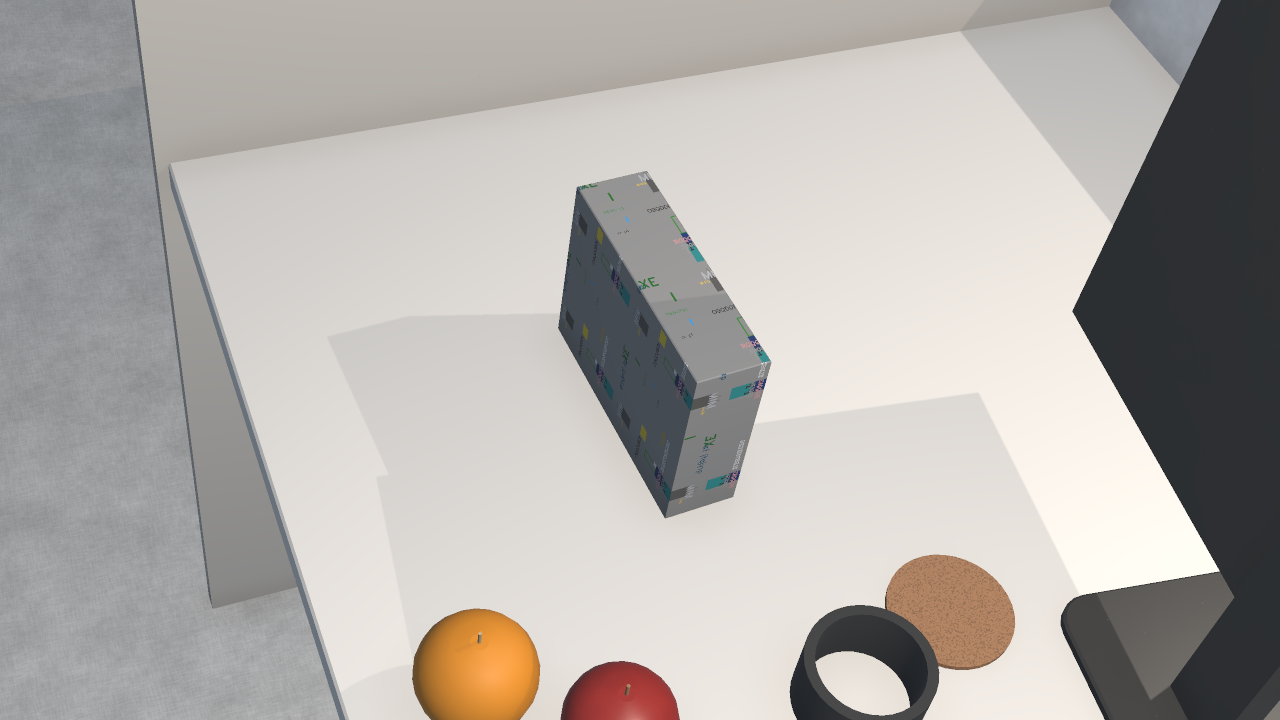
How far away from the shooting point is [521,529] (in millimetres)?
1184

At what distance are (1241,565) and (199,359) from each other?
37.70 inches

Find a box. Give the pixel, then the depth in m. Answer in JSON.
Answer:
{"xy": [660, 343], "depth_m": 1.129}

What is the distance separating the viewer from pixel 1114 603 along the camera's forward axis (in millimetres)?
1195

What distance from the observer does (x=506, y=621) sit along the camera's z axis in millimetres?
1053

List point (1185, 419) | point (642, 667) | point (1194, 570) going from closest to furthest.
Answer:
point (642, 667) → point (1185, 419) → point (1194, 570)

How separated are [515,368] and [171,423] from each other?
36.16 inches

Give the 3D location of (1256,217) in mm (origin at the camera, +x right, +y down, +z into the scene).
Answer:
(390, -90, 1044)

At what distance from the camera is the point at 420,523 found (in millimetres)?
1176

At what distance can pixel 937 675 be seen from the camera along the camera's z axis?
42.96 inches

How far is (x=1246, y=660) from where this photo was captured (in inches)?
41.91

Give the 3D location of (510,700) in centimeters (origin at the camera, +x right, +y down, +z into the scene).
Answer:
(-8.1, 21.3, 103.1)

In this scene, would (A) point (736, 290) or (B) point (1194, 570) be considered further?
(A) point (736, 290)

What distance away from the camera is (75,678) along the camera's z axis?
5.955ft

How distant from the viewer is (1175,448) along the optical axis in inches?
45.71

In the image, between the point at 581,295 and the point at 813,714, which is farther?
the point at 581,295

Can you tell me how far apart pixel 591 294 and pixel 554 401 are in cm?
9.4

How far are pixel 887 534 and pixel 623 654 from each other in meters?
0.228
